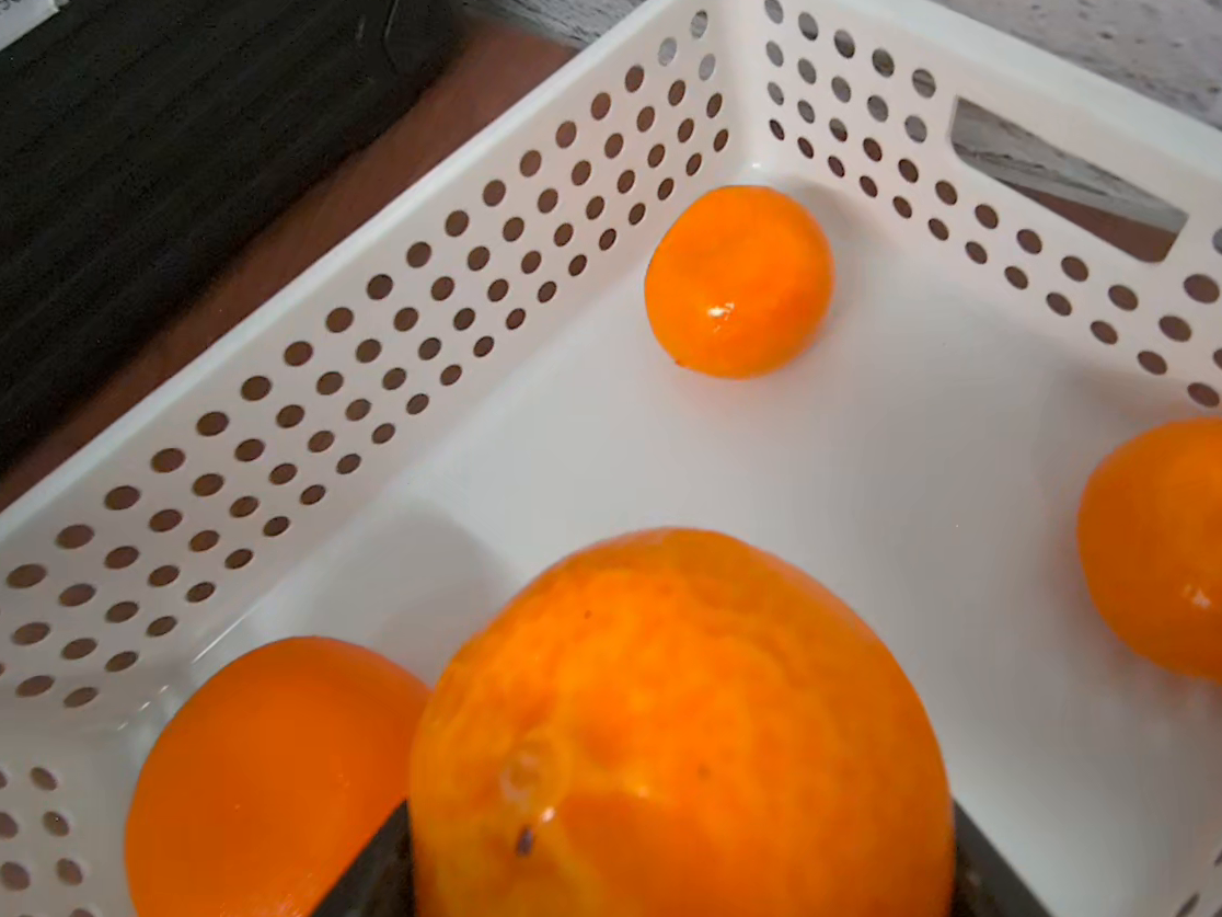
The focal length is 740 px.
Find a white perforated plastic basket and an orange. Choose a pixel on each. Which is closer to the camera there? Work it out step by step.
White perforated plastic basket: pixel (441, 419), depth ≈ 25.9 cm
Orange: pixel (682, 816), depth ≈ 6.7 cm
Compare the depths: 6.7 < 25.9
Closer to the camera: orange
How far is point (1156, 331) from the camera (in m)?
0.203
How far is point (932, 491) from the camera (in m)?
0.225
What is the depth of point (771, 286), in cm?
22.8
